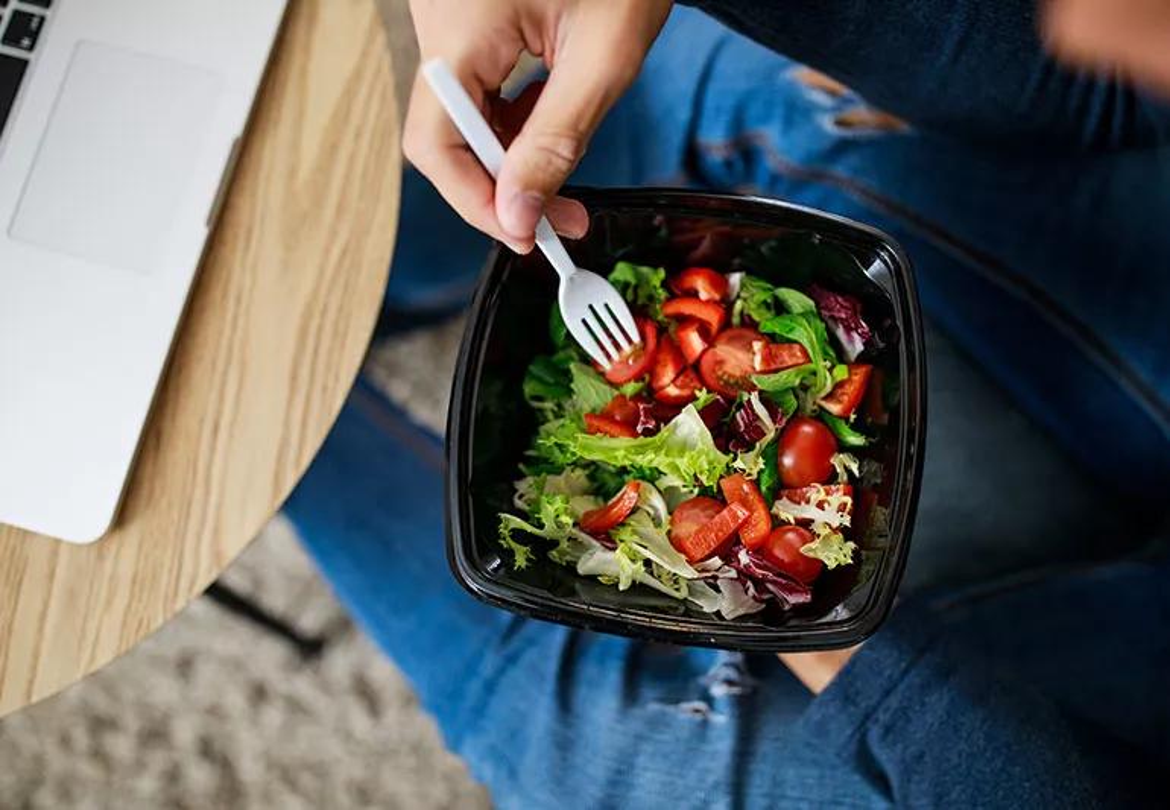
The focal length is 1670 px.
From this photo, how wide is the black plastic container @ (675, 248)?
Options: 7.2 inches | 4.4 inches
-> 7.2 inches
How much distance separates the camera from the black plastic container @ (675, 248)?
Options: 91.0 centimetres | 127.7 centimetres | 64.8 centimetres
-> 64.8 centimetres
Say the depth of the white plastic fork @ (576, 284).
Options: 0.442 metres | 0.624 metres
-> 0.624 metres
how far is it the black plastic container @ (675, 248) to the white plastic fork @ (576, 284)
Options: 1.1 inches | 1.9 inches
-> 1.9 inches
